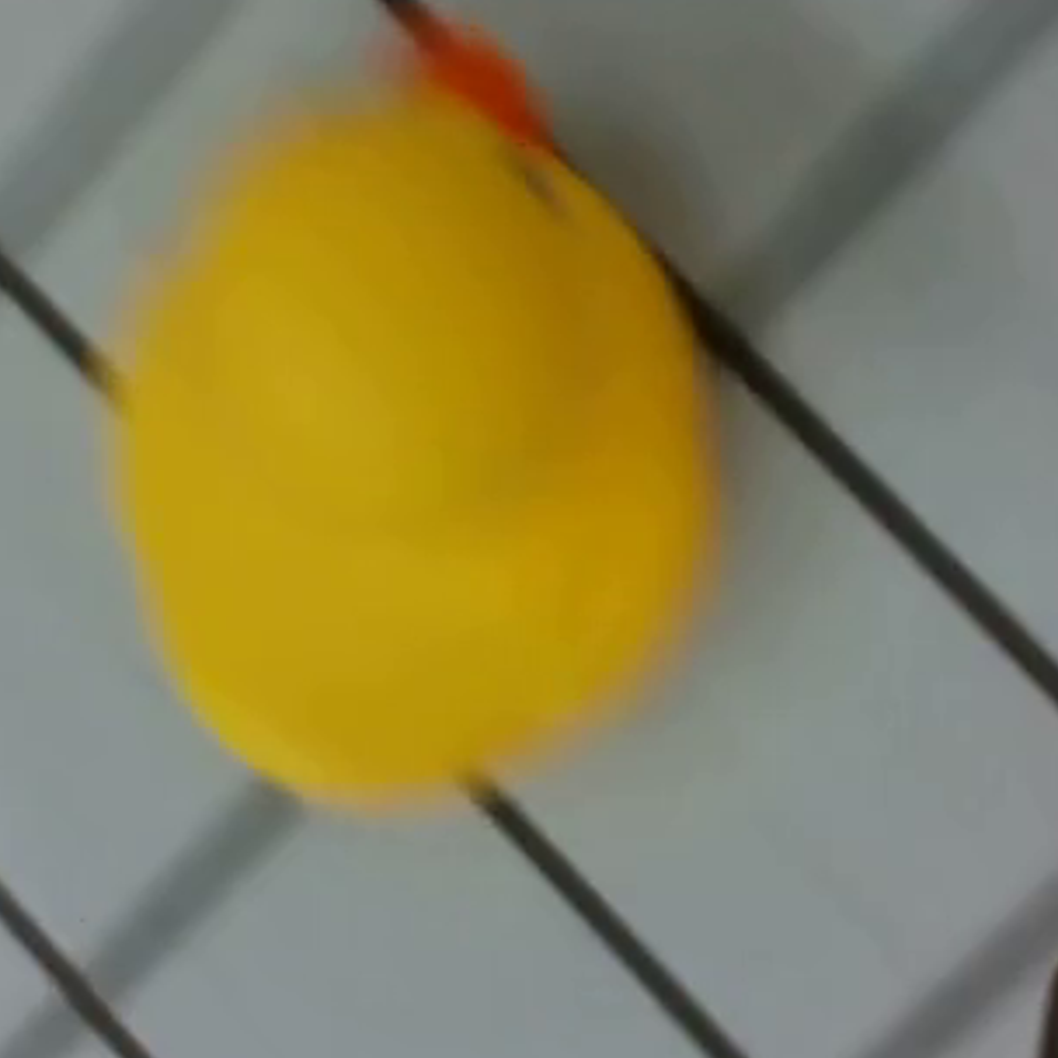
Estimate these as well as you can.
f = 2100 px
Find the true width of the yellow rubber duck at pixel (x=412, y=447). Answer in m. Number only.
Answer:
0.048
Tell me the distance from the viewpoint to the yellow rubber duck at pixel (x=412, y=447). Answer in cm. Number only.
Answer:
14.0
